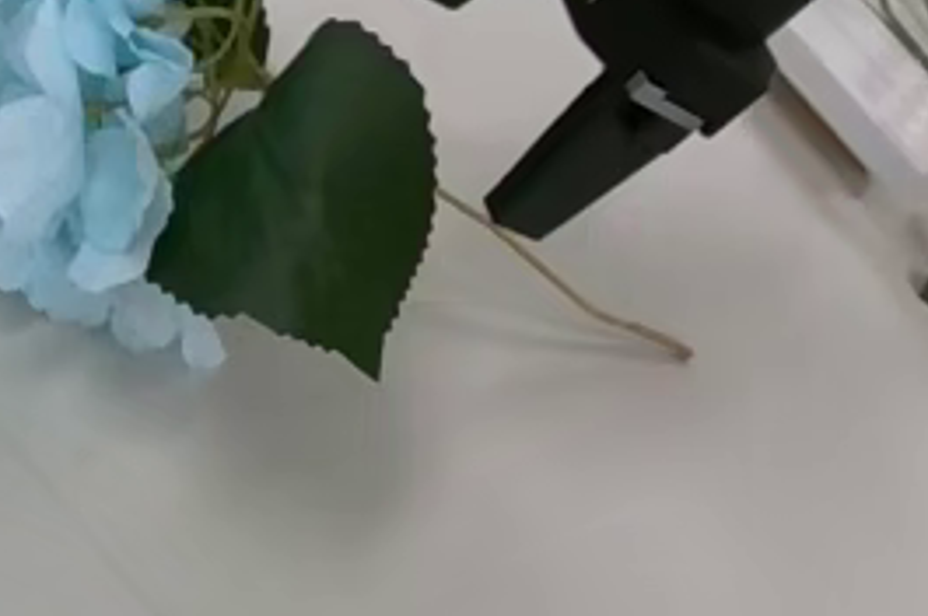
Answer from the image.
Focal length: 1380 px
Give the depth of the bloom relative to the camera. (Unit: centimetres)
roughly 32.9 cm
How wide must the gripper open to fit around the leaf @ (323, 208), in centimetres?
roughly 6.2 cm
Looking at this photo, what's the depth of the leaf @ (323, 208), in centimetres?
roughly 33.9 cm
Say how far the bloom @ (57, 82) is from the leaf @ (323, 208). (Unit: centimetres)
roughly 7.0 cm
